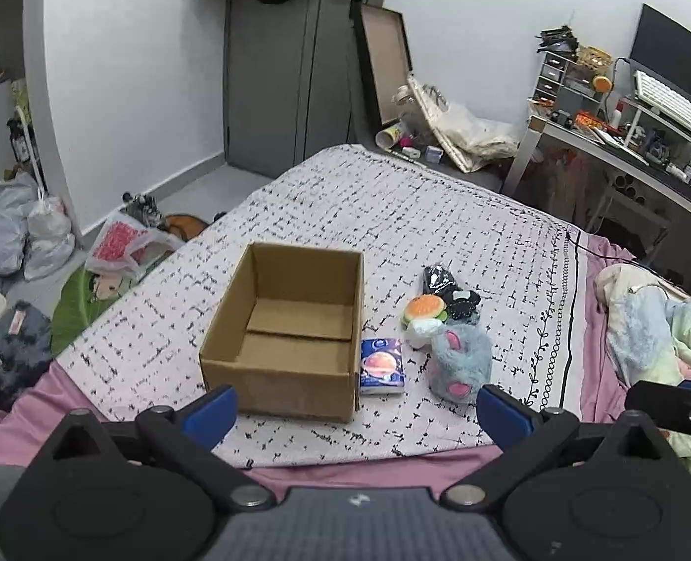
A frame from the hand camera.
What is the Euclidean distance between point (285, 255) and point (156, 91), in meters? A rough figure will do. Number only. -> 1.32
Find the distance between point (345, 406) and point (89, 147). (Unit: meters) A rough figure will do. Number only. -> 1.39
Distance of point (285, 255) from camera < 0.3m? (yes/no) -> no
